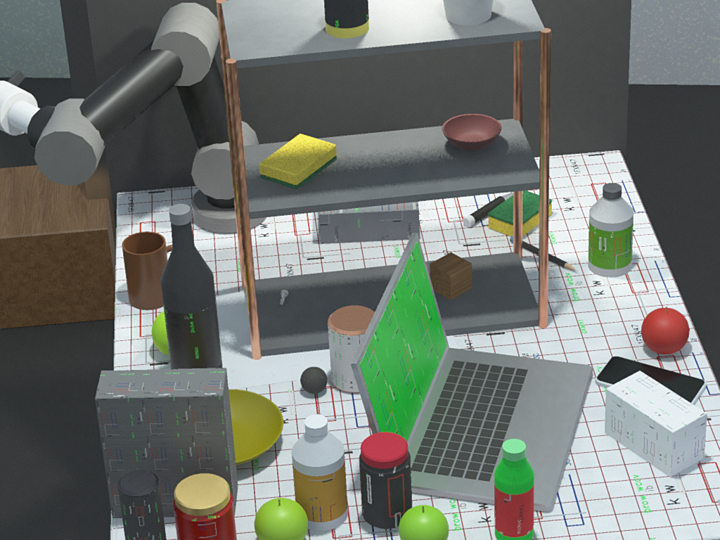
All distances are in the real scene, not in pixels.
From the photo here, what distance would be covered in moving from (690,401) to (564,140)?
2.434ft

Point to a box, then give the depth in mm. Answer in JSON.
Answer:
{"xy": [166, 427], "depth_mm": 2578}

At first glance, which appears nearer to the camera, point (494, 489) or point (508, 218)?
point (494, 489)

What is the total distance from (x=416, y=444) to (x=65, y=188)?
6.576 feet

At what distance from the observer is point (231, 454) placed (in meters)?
2.64

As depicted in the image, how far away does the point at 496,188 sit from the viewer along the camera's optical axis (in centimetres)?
285.9

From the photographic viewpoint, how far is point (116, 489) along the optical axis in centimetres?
263.6

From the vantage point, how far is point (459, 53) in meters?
3.31

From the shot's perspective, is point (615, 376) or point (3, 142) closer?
point (615, 376)

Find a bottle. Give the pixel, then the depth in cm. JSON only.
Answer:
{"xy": [189, 299], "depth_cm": 279.1}

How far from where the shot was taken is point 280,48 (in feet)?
8.92

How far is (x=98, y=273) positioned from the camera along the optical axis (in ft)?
14.64

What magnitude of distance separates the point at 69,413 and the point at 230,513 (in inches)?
69.14

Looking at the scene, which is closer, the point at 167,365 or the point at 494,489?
the point at 494,489

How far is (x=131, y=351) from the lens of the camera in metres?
2.99

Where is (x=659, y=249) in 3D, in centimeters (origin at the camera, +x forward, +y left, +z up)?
(316.7, -48.1, 3.2)

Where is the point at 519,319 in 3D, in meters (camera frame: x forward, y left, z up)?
(2.997, -0.243, -0.075)

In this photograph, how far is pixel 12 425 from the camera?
13.821ft

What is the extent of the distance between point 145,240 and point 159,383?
21.90 inches
